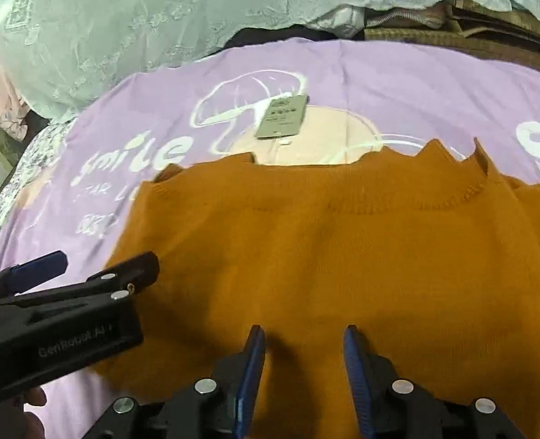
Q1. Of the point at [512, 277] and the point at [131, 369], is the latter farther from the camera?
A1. Yes

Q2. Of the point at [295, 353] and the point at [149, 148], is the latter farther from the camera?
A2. Yes

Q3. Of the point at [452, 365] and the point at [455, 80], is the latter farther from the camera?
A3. Yes

